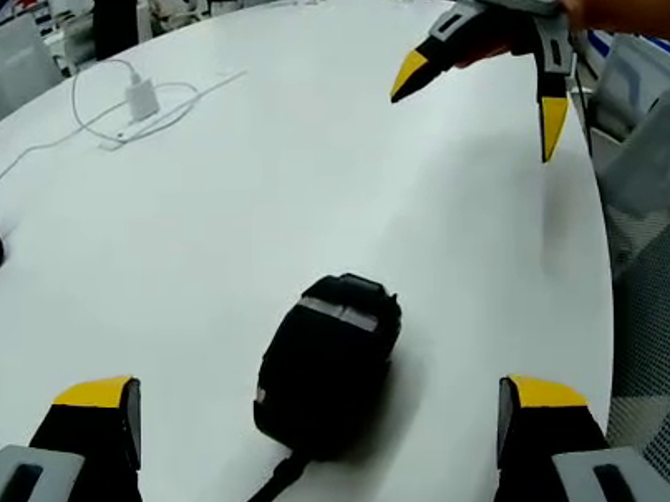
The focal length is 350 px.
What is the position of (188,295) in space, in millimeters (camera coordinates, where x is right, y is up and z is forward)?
(-109, -35, 245)

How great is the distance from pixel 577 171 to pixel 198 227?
43.3 cm

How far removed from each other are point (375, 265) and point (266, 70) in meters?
0.485

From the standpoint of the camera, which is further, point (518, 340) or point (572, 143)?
point (572, 143)

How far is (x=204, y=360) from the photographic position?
21.1cm

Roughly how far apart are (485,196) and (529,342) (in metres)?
0.158

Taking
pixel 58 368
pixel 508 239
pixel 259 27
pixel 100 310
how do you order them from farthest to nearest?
pixel 259 27, pixel 508 239, pixel 100 310, pixel 58 368

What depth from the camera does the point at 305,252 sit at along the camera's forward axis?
27.4 centimetres

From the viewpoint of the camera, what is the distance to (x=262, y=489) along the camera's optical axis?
5.96 inches

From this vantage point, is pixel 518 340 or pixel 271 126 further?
pixel 271 126

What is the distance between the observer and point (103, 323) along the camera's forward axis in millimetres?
222

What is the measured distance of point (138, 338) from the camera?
21.7cm

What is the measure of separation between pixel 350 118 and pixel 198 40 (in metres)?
0.693

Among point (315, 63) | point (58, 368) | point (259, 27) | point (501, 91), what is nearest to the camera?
point (58, 368)

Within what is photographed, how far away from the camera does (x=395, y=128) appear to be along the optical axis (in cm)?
41.0

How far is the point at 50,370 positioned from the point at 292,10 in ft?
4.276

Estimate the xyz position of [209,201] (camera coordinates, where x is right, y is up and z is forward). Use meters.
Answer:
(-0.119, 0.046, 0.317)

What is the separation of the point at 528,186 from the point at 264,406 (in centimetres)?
33.6

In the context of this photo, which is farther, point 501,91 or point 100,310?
point 501,91

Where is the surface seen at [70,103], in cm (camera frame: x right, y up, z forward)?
(-57.4, 30.4, 54.9)

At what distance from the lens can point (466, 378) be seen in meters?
0.202

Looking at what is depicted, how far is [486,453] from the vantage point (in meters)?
0.168

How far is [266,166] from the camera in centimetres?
35.4
